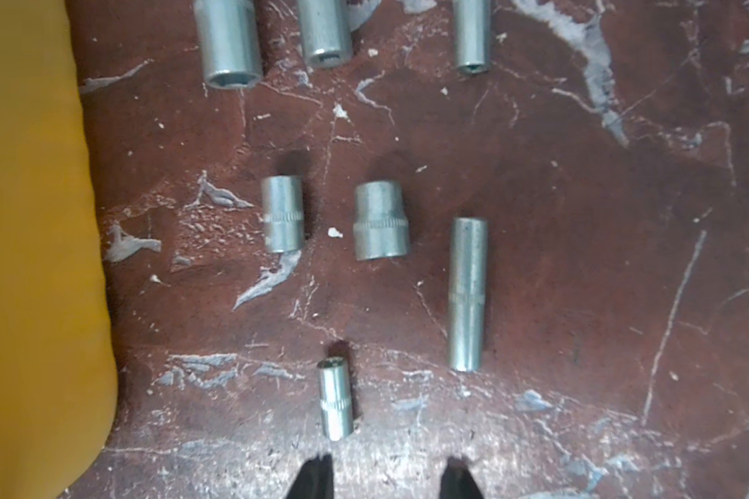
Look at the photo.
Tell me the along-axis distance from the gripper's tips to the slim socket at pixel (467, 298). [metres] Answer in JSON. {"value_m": 0.061}
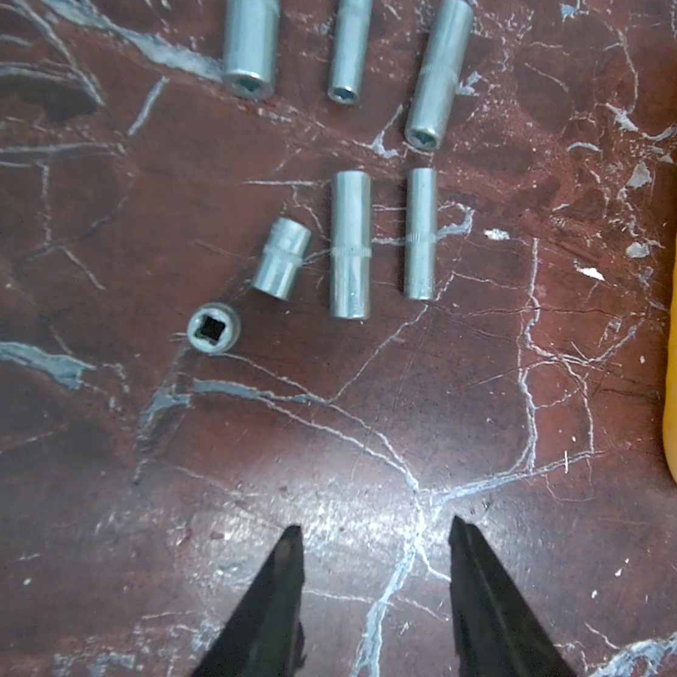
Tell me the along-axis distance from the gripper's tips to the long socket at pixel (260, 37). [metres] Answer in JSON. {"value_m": 0.091}
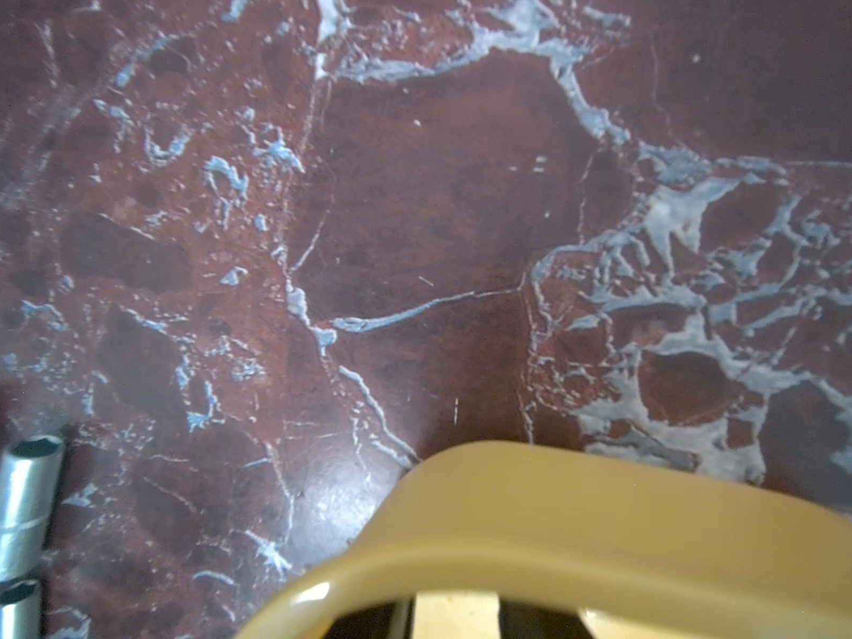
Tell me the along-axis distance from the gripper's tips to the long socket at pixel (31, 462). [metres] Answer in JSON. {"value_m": 0.025}
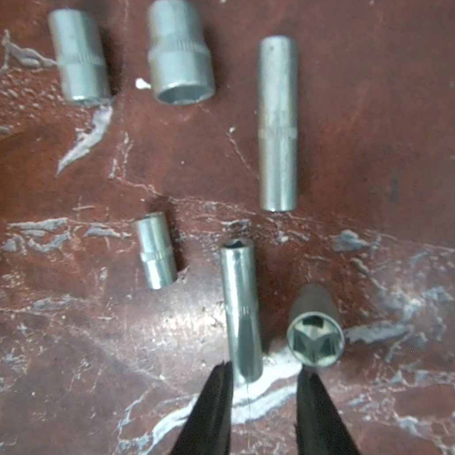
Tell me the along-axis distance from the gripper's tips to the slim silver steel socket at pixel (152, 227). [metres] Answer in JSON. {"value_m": 0.027}
